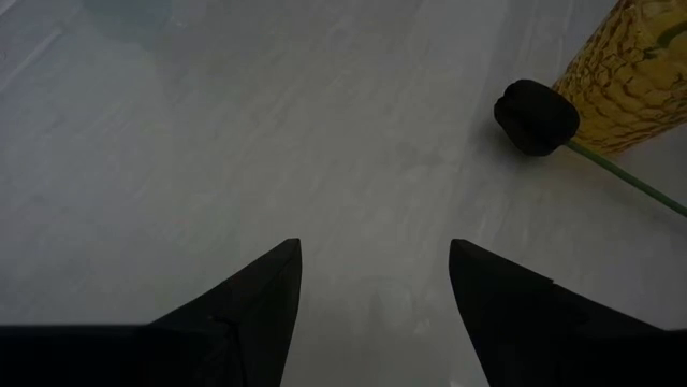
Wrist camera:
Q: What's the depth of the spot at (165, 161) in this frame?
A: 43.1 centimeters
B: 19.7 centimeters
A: B
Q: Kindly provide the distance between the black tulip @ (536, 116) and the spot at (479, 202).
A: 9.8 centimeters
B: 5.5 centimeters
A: B
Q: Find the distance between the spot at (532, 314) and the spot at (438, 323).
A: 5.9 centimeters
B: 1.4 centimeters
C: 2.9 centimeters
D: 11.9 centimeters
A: D
